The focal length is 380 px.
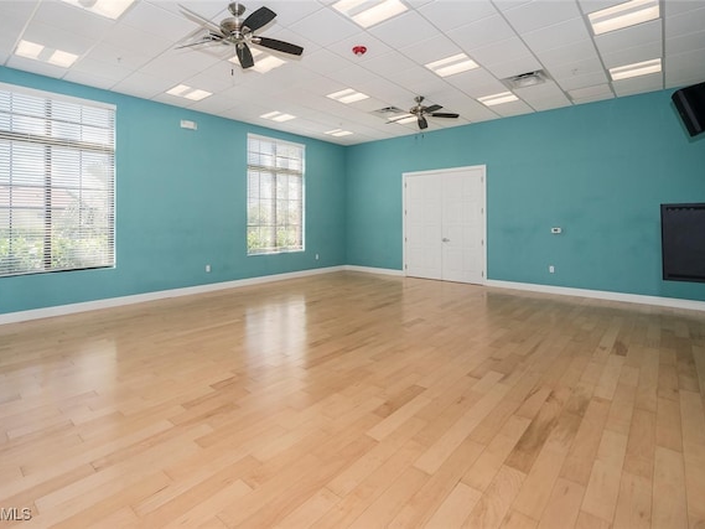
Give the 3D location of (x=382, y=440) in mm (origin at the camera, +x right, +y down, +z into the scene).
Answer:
(177, 1060, 2276)

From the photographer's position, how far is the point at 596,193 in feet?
21.8

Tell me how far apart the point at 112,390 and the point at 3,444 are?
0.76 metres

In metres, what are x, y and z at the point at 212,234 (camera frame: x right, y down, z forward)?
(-2.75, -0.58, 7.30)

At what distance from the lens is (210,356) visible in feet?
12.2

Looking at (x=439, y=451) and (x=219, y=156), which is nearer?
(x=439, y=451)

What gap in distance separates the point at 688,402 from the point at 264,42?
4.64 meters

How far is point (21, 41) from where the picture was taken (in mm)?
4170

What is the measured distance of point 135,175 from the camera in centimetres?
611

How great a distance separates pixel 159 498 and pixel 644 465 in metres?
2.50

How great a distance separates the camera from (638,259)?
629 cm

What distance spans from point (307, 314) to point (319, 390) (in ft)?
8.51

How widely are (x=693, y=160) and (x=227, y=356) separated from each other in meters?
7.14

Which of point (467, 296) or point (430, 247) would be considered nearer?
point (467, 296)

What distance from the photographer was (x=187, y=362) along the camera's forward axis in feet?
11.6

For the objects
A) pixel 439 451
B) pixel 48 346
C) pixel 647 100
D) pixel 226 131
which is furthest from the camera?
pixel 226 131

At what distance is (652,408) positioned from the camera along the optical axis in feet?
8.94

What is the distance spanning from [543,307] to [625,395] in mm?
3134

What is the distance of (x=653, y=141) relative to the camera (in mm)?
6105

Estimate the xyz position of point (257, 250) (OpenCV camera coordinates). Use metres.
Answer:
(-2.10, -0.30, 8.19)

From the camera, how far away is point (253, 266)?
8.08 m

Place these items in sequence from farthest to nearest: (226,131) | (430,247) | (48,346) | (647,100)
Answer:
(430,247) → (226,131) → (647,100) → (48,346)

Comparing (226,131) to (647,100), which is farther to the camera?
(226,131)
